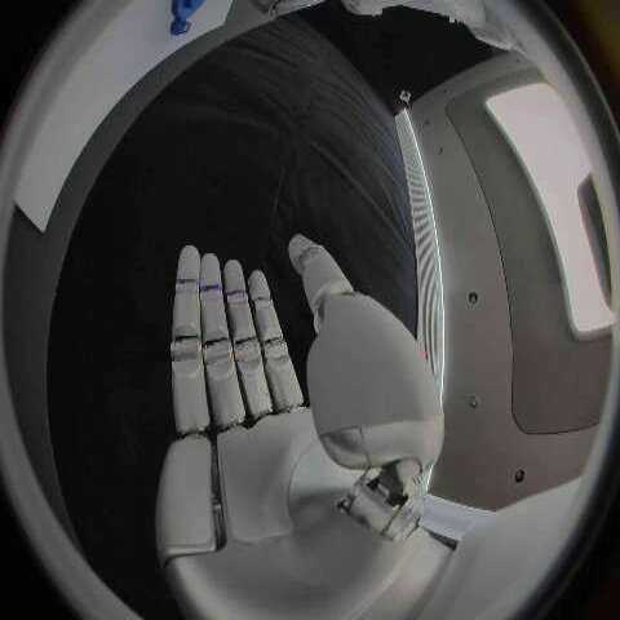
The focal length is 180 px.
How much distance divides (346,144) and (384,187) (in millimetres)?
488

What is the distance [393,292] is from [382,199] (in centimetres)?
64.8

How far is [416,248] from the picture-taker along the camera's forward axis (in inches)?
61.74

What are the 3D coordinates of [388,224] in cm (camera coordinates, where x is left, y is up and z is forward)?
(-68.2, 55.8, 126.7)

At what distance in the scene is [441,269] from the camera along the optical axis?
131.5 cm

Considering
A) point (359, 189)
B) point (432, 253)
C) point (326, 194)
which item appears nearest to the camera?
point (326, 194)

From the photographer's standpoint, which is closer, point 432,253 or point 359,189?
point 359,189

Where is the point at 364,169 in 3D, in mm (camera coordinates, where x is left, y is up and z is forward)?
(-476, 880, 1163)

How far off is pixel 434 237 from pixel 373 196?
0.800 meters

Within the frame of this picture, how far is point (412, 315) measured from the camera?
132.6cm

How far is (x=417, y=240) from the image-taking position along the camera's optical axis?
156.7 centimetres

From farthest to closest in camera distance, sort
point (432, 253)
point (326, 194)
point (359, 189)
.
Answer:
point (432, 253) > point (359, 189) > point (326, 194)

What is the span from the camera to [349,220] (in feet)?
3.200

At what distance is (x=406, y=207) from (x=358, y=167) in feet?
2.797

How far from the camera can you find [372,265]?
1059mm

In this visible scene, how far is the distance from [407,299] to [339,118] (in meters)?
1.307

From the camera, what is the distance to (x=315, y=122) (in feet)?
2.927

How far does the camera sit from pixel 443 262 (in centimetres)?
129.8

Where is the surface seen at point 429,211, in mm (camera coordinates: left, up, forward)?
(-1341, 846, 1481)

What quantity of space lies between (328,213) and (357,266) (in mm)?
288

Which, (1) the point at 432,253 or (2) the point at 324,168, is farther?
(1) the point at 432,253

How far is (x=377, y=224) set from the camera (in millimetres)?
1164
